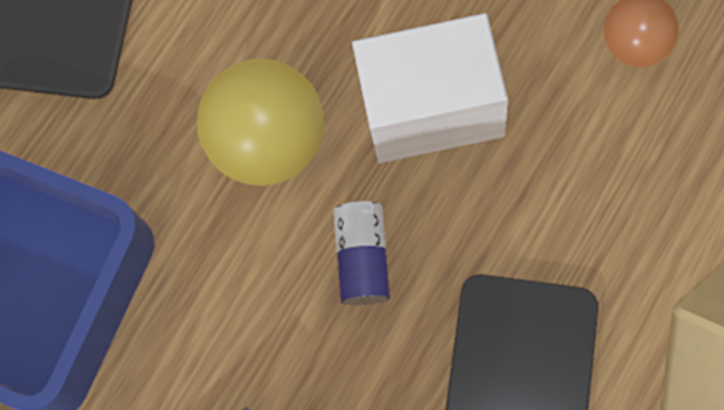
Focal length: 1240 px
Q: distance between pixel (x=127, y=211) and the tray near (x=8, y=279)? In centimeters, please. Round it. 9 centimeters.
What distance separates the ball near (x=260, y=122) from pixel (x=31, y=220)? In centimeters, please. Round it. 15 centimeters.
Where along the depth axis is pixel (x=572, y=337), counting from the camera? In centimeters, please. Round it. 64 centimeters.
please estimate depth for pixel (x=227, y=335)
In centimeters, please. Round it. 66 centimeters.
